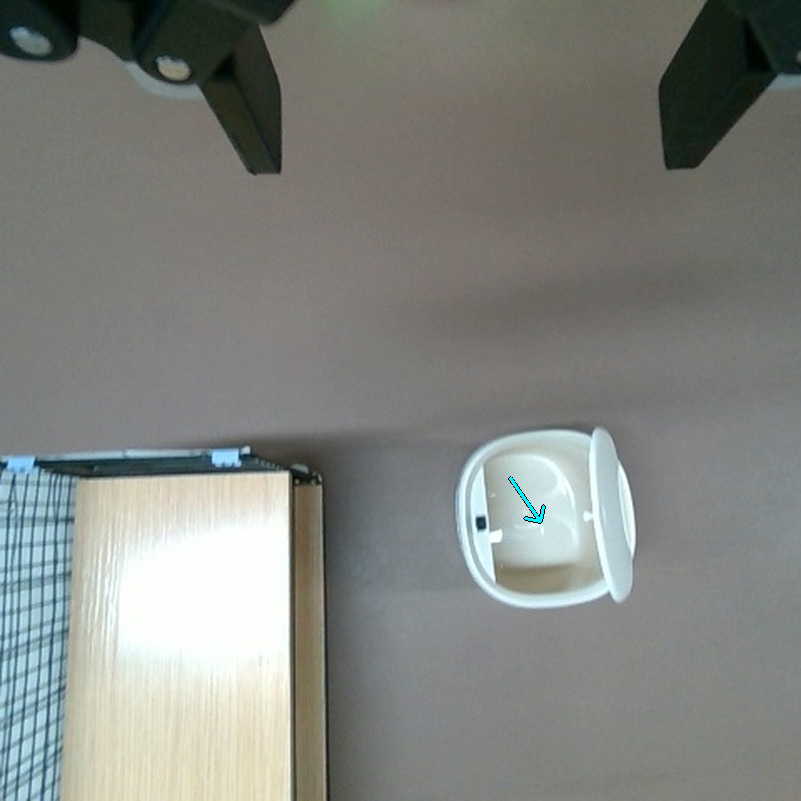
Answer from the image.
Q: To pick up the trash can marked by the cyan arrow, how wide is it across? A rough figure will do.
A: 14 centimetres
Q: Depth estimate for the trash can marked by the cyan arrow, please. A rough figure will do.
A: 60 centimetres
